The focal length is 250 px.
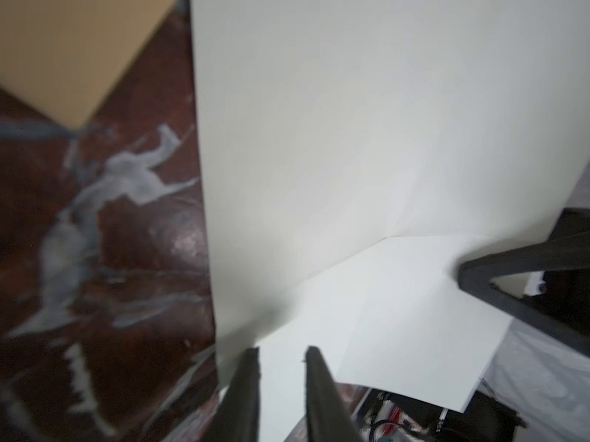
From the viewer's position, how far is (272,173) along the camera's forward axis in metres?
0.07

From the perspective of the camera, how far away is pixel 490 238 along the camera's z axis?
0.487ft

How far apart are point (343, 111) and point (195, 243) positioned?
0.06 m

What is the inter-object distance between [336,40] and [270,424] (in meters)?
0.16

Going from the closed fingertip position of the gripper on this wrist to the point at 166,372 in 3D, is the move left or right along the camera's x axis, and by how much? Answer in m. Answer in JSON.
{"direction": "left", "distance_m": 0.032}

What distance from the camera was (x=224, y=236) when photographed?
0.07m

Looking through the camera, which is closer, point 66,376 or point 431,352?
point 66,376

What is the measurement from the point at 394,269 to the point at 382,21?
0.11 m

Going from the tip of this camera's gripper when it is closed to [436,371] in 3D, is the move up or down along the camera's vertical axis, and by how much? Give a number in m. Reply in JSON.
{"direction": "down", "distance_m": 0.047}

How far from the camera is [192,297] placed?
6.6 cm

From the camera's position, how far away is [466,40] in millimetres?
93

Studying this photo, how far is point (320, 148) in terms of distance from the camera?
0.08 m

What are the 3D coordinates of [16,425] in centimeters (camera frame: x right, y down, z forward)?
(-5.4, 3.7, 4.5)

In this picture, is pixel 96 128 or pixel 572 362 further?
pixel 572 362

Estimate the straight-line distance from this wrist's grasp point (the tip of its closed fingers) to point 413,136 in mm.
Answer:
97

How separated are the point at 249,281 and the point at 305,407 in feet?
0.15

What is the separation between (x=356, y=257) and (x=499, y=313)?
116 mm

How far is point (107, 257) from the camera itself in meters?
0.05

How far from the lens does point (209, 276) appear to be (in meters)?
0.07

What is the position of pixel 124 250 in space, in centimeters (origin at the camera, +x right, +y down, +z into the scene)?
(-3.5, 0.6, 4.9)

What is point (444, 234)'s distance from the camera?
14.4cm

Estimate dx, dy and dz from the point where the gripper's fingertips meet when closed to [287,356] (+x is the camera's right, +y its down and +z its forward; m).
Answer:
(0.001, 0.009, 0.020)

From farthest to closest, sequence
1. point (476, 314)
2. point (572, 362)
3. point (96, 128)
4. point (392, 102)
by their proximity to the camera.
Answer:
point (572, 362)
point (476, 314)
point (392, 102)
point (96, 128)

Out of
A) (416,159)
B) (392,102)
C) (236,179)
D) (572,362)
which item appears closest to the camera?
(236,179)

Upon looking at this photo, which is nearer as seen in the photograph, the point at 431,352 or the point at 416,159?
the point at 416,159

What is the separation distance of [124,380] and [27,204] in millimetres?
46

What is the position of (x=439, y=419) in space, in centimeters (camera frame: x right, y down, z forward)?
(19.3, 25.0, 34.5)
